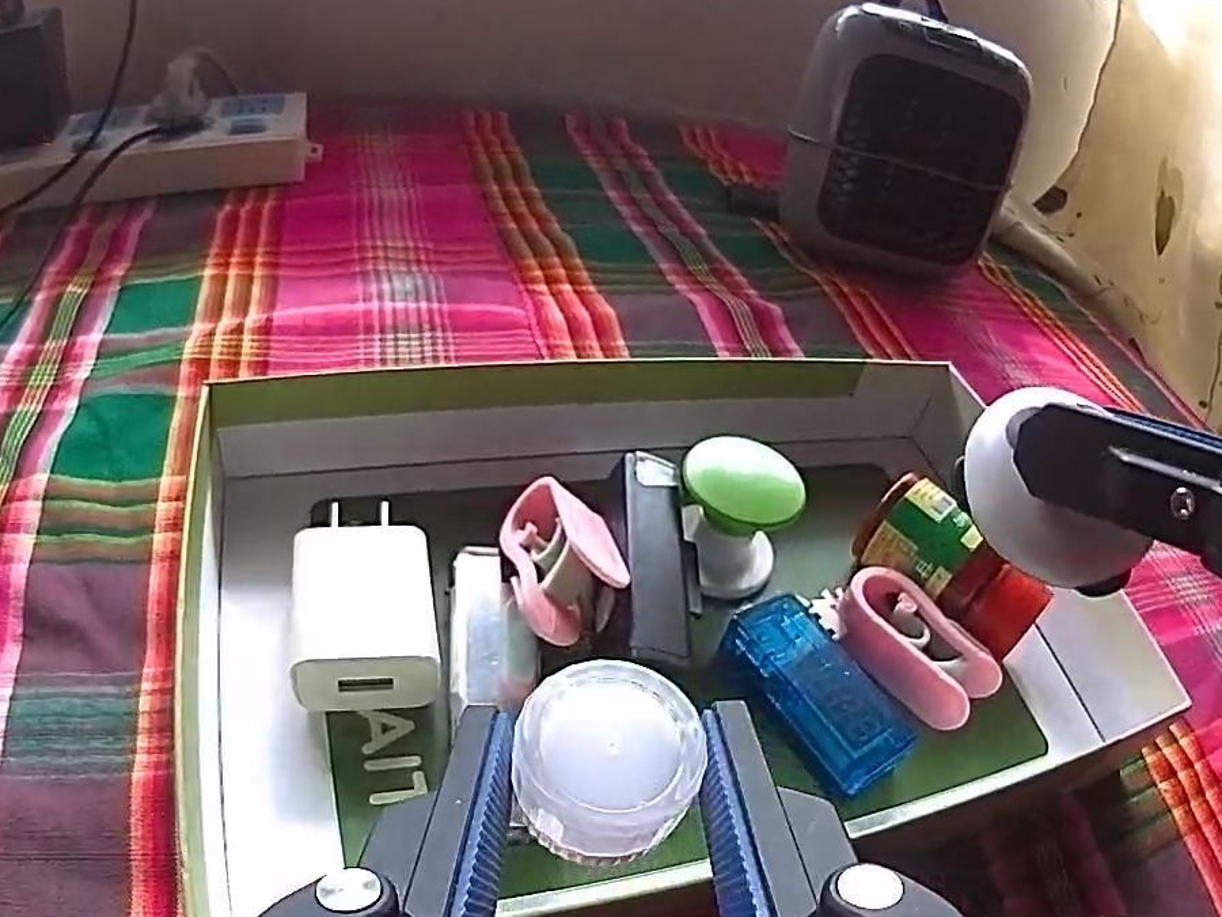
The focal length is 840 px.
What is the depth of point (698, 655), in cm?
21.2
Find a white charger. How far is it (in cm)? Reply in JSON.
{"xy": [361, 586], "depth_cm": 18.3}
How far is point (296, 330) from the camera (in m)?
0.277
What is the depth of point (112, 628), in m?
0.185
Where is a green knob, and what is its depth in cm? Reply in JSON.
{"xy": [746, 488], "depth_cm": 21.5}
